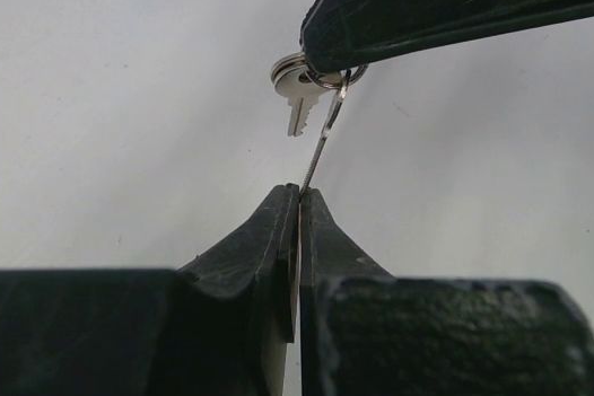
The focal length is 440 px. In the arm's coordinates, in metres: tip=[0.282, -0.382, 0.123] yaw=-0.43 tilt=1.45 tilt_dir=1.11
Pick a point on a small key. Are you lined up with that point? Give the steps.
Small key: pixel (290, 79)
Where the gripper would land if it went straight down: (255, 278)
Offset right in the image ≈ -0.013 m (as if seen from straight overhead; perspective puts the point's pixel right of the landing spot)
Offset up in the image ≈ 0.012 m
Image right, in the arm's axes = (cos(yaw), sin(yaw)) = (cos(-0.43), sin(-0.43)) = (0.909, -0.417)
Image up, in the arm's axes = (-sin(yaw), cos(yaw)) = (0.417, 0.909)
Move = offset right × image right + offset up × image up = -0.013 × (0.909, -0.417) + 0.012 × (0.417, 0.909) = (-0.007, 0.016) m
Target = tip + move = (0.282, -0.382) + (-0.007, 0.016) = (0.275, -0.366) m
Distance to move = √((-0.007)² + 0.016²) = 0.017 m
Lined up (within 0.02 m)? 0.017 < 0.02, so yes
